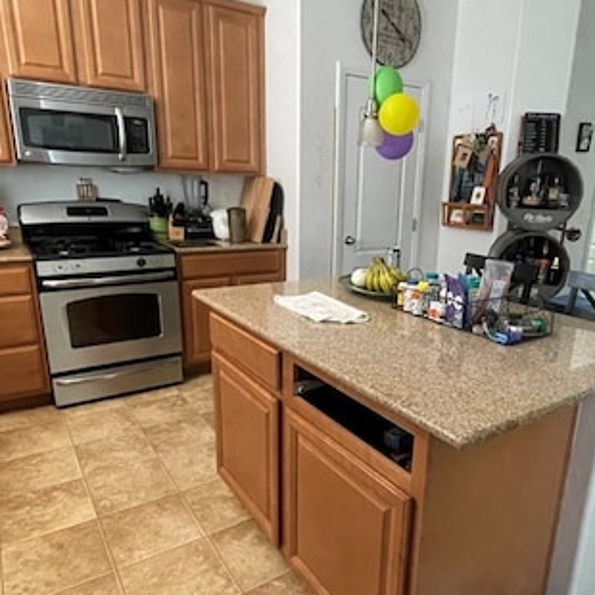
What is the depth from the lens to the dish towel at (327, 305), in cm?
182.4
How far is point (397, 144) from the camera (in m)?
2.40
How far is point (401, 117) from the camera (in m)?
2.01
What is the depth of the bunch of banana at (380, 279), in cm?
202.9
